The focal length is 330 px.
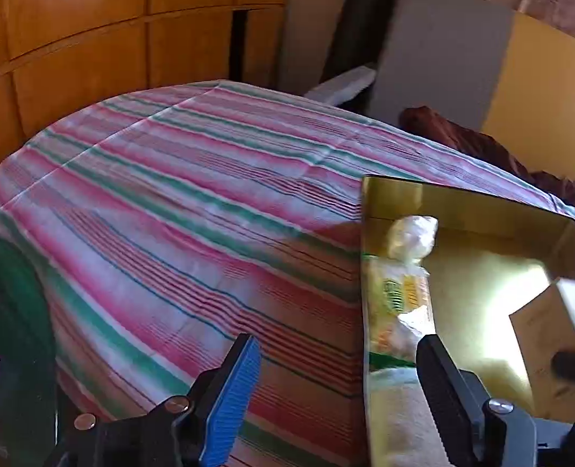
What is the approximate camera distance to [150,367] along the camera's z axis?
7.86 inches

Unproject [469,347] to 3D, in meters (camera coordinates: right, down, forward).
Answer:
(0.141, 0.090, 0.220)

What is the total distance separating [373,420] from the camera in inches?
5.68

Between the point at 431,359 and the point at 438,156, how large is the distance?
443 millimetres

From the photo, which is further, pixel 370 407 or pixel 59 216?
pixel 59 216

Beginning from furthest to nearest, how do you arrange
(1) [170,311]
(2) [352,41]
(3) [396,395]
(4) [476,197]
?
(2) [352,41], (4) [476,197], (1) [170,311], (3) [396,395]

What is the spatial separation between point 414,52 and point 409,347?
97.0cm

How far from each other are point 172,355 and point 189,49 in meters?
0.913

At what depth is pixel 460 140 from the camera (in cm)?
55.5

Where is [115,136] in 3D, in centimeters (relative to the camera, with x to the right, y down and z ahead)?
(-27.7, -15.3, 46.1)

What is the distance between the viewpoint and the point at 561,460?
0.144ft

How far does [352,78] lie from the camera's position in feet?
2.694

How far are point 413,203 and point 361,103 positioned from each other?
79.6 cm

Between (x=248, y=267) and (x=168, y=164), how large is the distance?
8.16 inches

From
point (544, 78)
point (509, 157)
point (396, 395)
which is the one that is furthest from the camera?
point (544, 78)

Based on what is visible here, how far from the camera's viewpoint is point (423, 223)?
269 mm

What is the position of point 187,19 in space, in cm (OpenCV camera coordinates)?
(-30.6, -60.6, 77.0)

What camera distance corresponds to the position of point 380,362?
0.184 metres

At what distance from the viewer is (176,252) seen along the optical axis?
28.4cm

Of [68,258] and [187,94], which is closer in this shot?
[68,258]

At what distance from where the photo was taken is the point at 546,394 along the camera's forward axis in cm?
14.4

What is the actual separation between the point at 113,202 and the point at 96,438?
32.7cm

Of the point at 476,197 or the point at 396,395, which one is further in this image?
the point at 476,197
